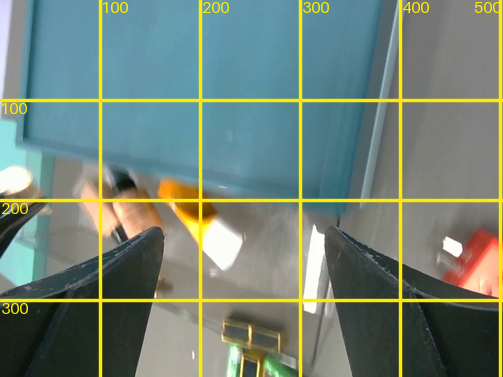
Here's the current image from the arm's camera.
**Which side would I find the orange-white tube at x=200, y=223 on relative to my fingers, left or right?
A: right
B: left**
B

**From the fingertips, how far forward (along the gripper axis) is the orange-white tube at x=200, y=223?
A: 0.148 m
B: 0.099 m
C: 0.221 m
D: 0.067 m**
D

